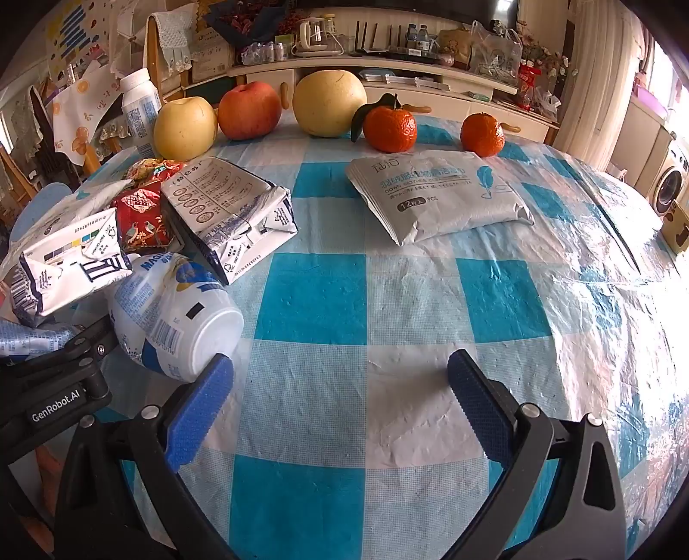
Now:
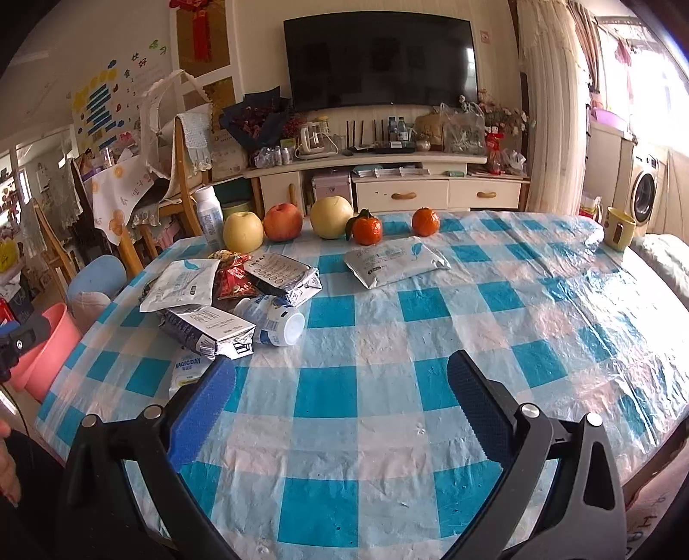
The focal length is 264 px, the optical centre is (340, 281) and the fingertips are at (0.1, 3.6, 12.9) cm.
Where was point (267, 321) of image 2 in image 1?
[157, 321]
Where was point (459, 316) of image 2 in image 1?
[563, 338]
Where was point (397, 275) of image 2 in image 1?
[458, 221]
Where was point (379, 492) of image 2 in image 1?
out of view
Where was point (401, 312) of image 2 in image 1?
[467, 317]
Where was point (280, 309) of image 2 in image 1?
[187, 294]
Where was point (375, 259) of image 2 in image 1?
[413, 181]
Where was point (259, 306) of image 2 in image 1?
[149, 278]
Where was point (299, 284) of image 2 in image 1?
[244, 226]
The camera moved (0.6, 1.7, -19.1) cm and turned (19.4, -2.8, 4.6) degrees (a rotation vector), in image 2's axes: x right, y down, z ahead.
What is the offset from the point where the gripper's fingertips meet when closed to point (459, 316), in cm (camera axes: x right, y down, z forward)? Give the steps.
Same point in image 1: (563, 338)
Lens distortion: too large to triangulate
Depth ~ 28.3 cm
Right of the camera ~ 13.8 cm
Down from the camera ~ 4.1 cm
Offset = (right, down, depth) - fingertips = (13.8, 4.1, 28.3) - (0.1, 3.6, 12.9) = (13.7, 0.5, 15.4) cm
Between the fingers? no
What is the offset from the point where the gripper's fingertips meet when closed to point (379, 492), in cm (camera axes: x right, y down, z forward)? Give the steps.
Same point in image 1: out of view, so can't triangulate
Depth ~ 14.4 cm
Right of the camera ~ 2.8 cm
Down from the camera ~ 15.2 cm
Offset = (right, down, depth) - fingertips = (2.8, 15.2, 14.4) - (0.1, 3.6, 12.9) = (2.7, 11.6, 1.5) cm
Between the fingers? no
